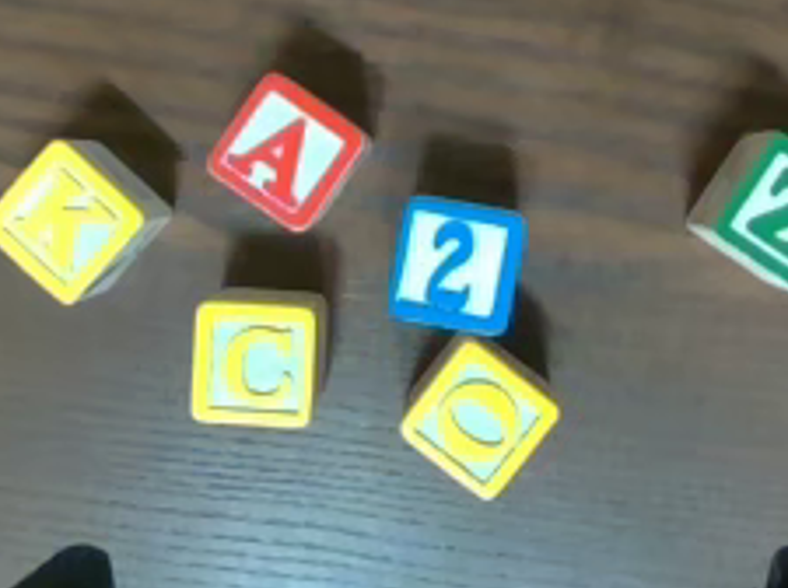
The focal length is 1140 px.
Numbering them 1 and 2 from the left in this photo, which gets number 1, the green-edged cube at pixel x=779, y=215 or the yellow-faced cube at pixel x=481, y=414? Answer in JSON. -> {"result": "the yellow-faced cube"}
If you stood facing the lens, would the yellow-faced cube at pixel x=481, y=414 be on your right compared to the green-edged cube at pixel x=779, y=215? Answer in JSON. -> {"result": "yes"}
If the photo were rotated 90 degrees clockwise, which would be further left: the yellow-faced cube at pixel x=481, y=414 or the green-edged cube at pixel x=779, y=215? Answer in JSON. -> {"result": "the yellow-faced cube"}
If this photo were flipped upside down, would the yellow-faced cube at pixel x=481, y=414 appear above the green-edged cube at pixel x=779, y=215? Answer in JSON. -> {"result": "yes"}
